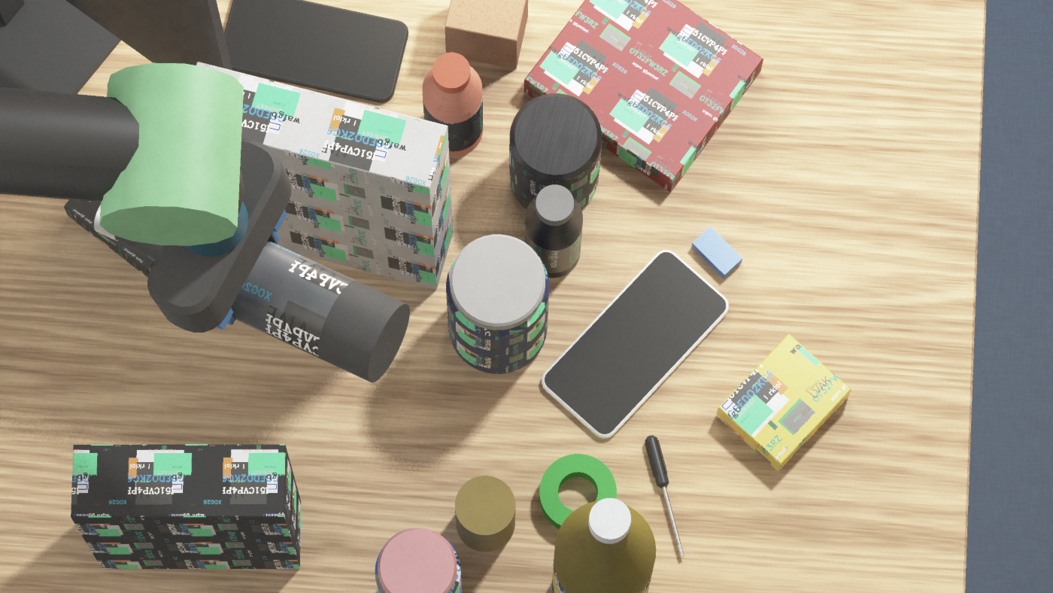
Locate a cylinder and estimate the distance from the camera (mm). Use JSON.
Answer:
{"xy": [485, 513], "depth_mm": 2629}

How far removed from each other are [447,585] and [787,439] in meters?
0.32

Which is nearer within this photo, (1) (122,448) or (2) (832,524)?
(1) (122,448)

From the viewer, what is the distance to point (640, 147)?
9.014 ft

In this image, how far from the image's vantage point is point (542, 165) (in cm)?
266.1

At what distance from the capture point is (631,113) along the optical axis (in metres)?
2.75

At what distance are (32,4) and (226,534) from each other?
0.53m

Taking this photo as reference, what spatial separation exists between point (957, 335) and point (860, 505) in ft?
0.54

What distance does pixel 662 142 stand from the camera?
274.9cm

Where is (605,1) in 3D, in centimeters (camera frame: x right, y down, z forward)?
(6.6, -24.5, 278.2)

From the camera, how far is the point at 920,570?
8.817 ft

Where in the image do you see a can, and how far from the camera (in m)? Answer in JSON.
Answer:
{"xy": [554, 148], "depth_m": 2.665}

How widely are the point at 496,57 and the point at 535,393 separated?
285mm

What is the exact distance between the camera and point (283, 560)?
2.65 metres

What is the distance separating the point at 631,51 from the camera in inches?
109.05

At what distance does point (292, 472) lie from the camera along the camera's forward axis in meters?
2.58

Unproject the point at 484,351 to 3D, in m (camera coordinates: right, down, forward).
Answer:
(-0.033, 0.043, 2.657)
